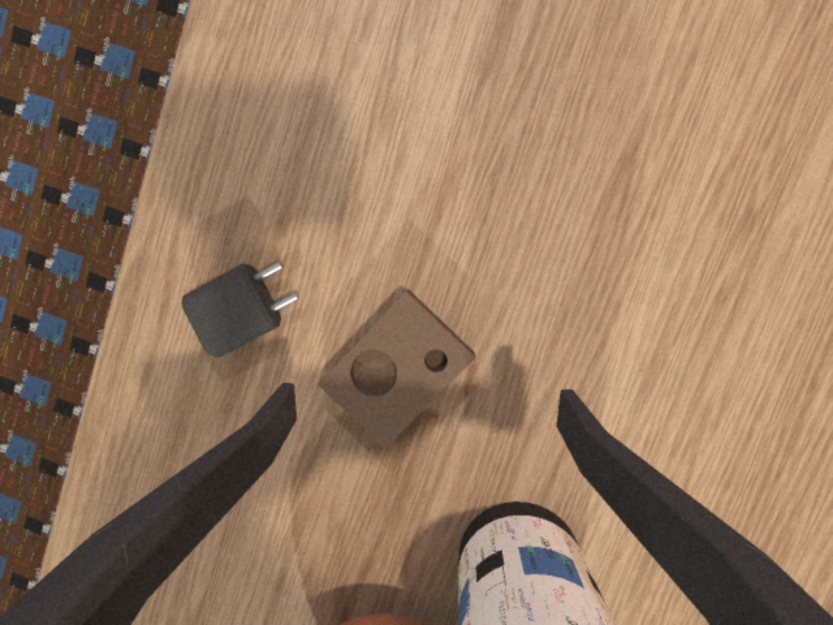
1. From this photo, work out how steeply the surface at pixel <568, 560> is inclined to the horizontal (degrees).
Around 90 degrees
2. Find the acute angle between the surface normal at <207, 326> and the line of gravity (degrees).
Around 0 degrees
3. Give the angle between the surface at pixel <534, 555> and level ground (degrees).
Around 90 degrees
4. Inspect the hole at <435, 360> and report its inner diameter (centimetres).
Around 1.2 cm
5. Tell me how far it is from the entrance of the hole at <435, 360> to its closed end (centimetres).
Around 1.0 cm
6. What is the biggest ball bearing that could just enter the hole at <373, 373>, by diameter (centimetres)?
Around 2.5 cm
